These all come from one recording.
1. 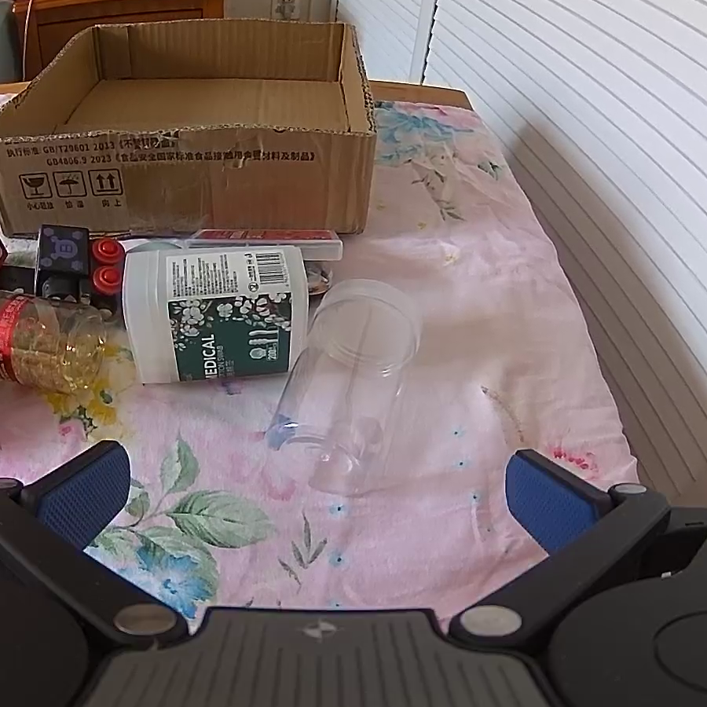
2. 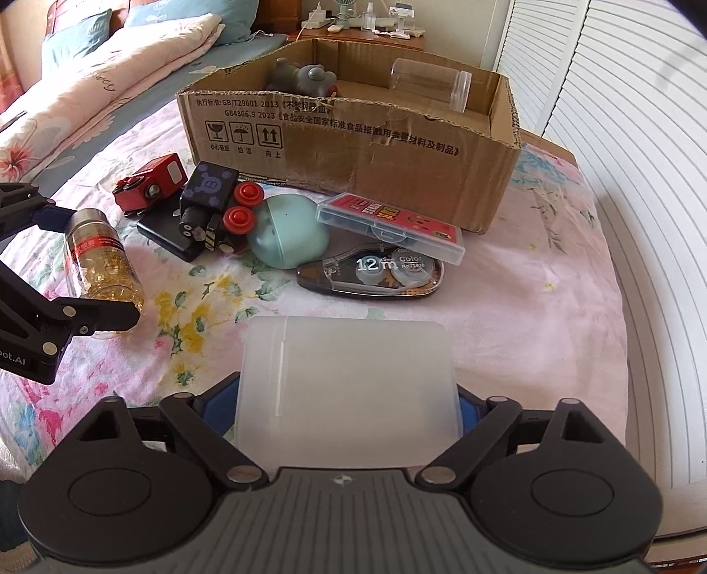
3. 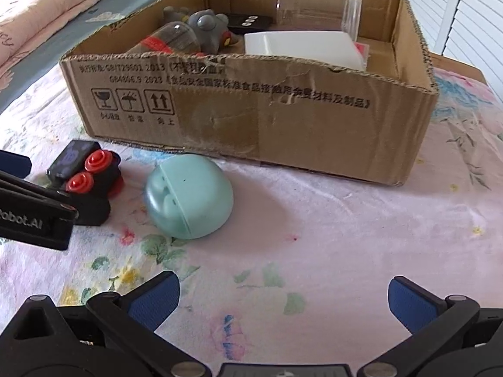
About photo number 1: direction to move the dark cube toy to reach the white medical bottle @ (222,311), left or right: right
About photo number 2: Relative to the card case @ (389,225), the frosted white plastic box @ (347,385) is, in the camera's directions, 1 inch to the left, 3 inches down and 3 inches back.
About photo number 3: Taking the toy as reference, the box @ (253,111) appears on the right side in the photo.
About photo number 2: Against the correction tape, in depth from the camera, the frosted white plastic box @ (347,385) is closer.
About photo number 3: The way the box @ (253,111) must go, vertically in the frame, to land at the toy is down.
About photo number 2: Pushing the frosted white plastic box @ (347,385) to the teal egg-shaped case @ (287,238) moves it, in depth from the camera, farther
